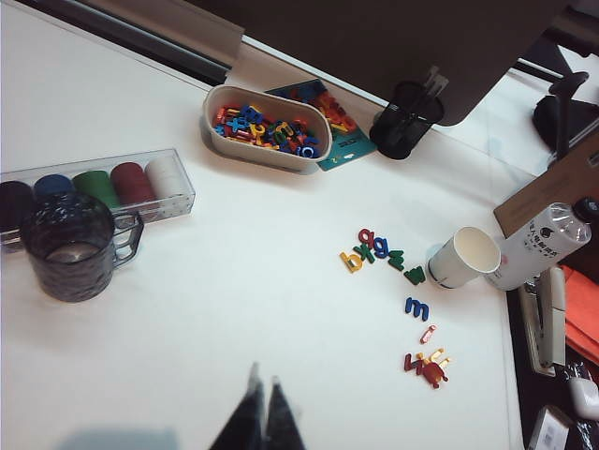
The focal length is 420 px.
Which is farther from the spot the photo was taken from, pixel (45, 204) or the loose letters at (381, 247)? The loose letters at (381, 247)
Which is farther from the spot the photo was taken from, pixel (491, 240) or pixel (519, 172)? Pixel (519, 172)
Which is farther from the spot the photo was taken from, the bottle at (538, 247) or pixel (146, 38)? Pixel (146, 38)
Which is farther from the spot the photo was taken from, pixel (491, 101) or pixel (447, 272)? Pixel (491, 101)
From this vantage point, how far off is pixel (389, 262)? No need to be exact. 62 centimeters
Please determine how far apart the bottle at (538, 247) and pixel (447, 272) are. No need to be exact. 12 centimeters
